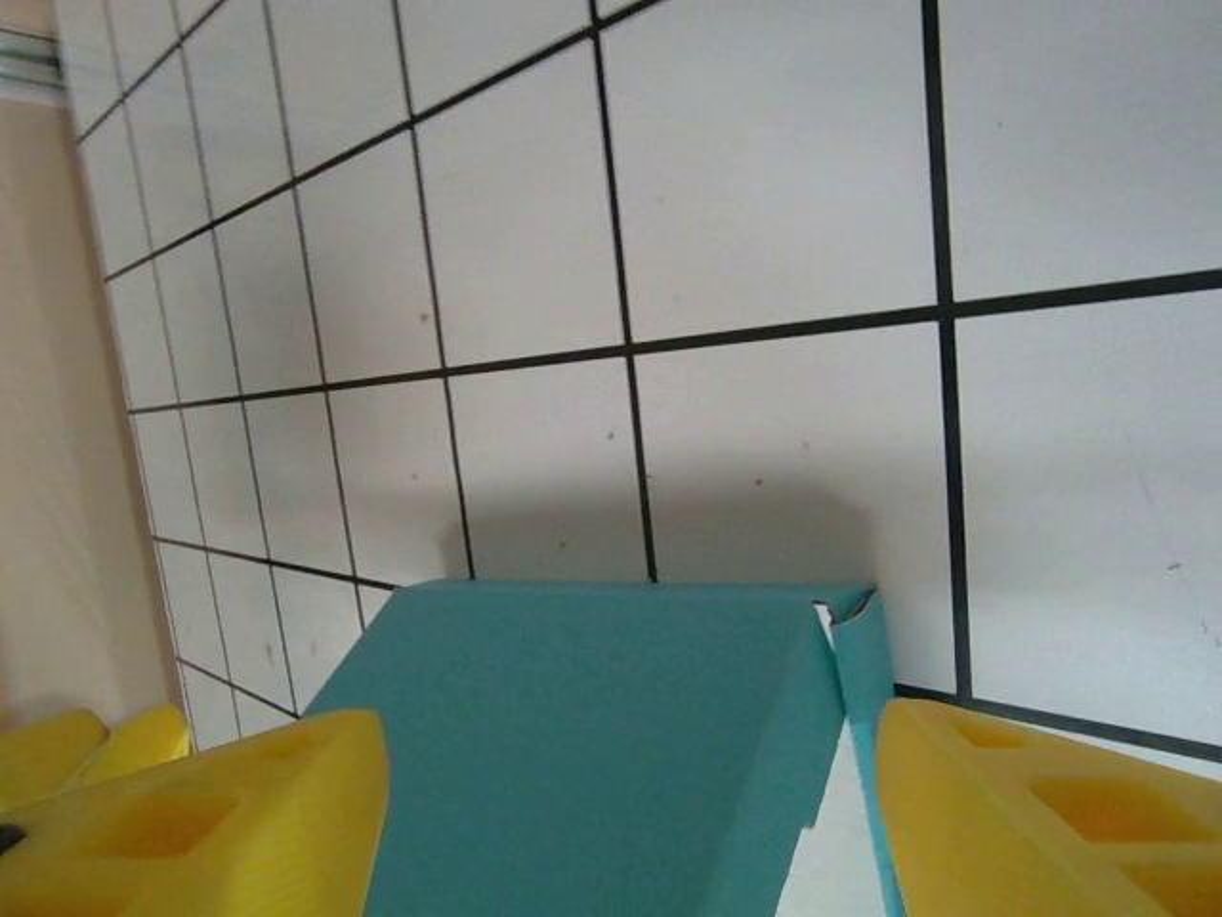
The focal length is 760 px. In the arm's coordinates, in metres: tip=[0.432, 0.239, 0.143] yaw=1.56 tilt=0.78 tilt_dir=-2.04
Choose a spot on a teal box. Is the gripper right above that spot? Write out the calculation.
Teal box: at (613, 749)
Spot straight below the gripper: (962, 541)
Gap right in the picture ≈ -0.057 m
Gap up in the picture ≈ -0.047 m
Picture right, in the arm's axes = (cos(yaw), sin(yaw)) = (cos(1.56), sin(1.56)) = (0.011, 1.000)
Picture up, in the arm's axes = (-sin(yaw), cos(yaw)) = (-1.000, 0.011)
Move = gap right × picture right + gap up × picture up = -0.057 × (0.011, 1.000) + (-0.047) × (-1.000, 0.011) = (0.046, -0.058) m
New position = tip + move = (0.432, 0.239) + (0.046, -0.058) = (0.478, 0.181) m
Length of the move = √(0.046² + (-0.058)²) = 0.074 m
Lined up (within 0.02 m)? 0.074 ≥ 0.02, so no
